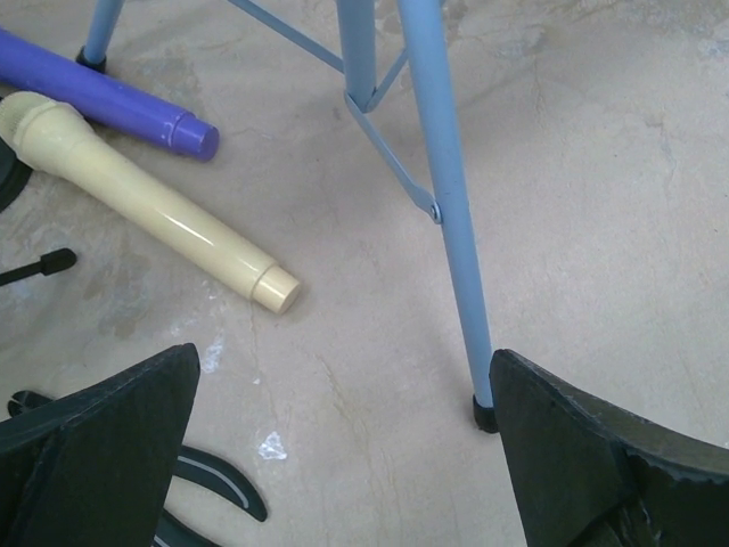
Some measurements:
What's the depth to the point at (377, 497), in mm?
293
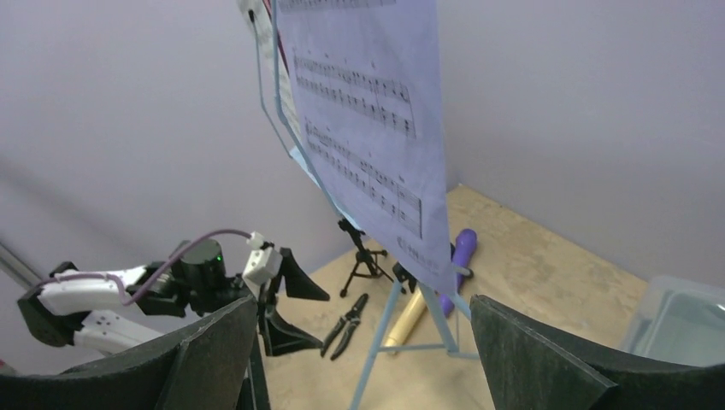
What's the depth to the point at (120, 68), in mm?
749
